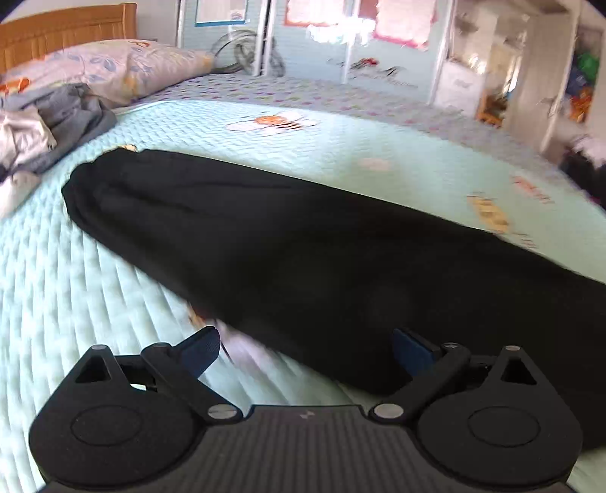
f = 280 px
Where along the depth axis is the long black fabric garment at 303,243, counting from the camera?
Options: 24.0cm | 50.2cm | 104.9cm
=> 24.0cm
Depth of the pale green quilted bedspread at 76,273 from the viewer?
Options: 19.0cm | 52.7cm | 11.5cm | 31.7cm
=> 19.0cm
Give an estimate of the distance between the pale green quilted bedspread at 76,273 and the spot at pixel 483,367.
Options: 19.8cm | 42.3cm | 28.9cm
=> 28.9cm
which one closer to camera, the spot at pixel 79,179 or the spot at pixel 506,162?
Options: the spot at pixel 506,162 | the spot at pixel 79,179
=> the spot at pixel 79,179
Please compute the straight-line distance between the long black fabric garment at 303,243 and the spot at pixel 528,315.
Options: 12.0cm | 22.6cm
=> 22.6cm
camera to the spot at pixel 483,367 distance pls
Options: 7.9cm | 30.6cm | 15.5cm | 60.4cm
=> 7.9cm
